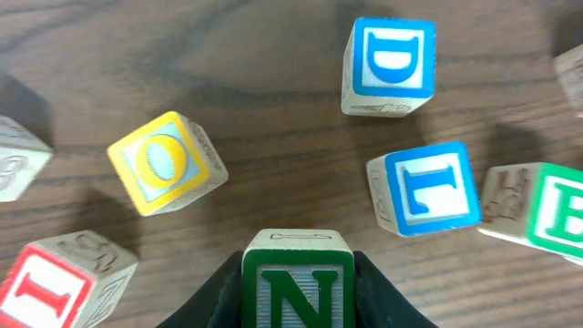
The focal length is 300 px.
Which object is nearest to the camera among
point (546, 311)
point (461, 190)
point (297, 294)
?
point (297, 294)

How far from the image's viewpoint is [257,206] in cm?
13.5

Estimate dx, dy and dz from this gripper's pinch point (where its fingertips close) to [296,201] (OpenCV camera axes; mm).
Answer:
(2, -17, 39)

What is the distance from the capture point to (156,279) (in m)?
0.133

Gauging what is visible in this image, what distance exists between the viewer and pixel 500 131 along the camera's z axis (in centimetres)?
13.5

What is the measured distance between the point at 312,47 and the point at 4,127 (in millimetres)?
141

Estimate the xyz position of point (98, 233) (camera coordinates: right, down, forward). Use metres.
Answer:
(-0.090, 0.032, 0.135)

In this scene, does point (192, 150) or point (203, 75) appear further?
point (203, 75)

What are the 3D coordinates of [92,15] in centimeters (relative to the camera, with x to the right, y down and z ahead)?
(-9.9, -7.3, 14.3)

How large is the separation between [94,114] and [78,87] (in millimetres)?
15

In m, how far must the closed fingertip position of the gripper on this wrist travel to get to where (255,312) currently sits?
0.022

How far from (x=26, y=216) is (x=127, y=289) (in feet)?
0.194

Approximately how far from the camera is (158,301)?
0.133 m

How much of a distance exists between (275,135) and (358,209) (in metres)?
0.051

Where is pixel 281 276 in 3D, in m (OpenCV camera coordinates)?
(-0.003, 0.029, 0.076)

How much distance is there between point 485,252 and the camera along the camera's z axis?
0.430 feet

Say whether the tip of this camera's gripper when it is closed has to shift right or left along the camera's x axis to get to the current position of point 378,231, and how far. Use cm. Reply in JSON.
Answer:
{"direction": "right", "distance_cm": 3.9}

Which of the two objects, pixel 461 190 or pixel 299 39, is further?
pixel 299 39

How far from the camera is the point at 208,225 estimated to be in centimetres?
13.5

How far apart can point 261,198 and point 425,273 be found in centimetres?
8.1

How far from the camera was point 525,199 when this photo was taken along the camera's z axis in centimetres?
10.7

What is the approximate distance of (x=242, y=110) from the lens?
0.138 m

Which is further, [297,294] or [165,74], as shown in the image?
[165,74]

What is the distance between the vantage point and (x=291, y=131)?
13.7 cm

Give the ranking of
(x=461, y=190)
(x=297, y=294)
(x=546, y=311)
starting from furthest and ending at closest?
(x=546, y=311), (x=461, y=190), (x=297, y=294)

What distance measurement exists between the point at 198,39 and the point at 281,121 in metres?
0.057

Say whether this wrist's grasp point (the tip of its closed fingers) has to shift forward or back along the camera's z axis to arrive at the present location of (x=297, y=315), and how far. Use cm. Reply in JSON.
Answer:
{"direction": "back", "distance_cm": 2.0}
